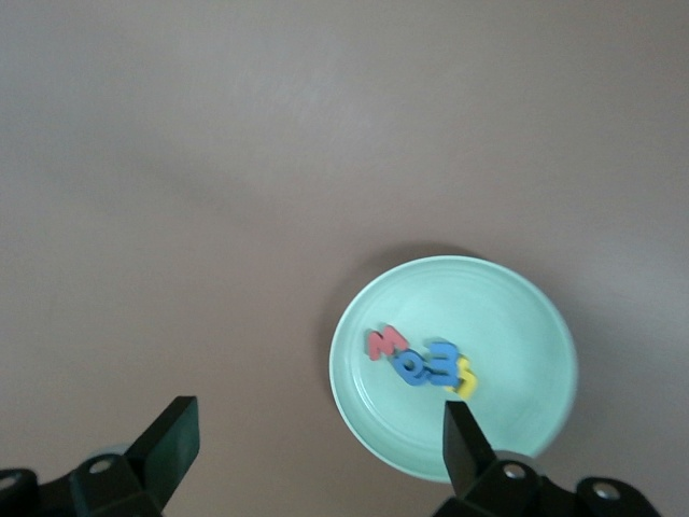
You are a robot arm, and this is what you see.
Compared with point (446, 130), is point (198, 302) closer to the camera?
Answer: No
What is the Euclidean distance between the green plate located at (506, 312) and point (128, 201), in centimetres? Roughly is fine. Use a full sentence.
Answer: The straight-line distance between the green plate located at (506, 312) and point (128, 201) is 36 cm.
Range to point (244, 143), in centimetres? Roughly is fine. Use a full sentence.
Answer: Relative to the camera, point (244, 143) sits at a depth of 37 cm.
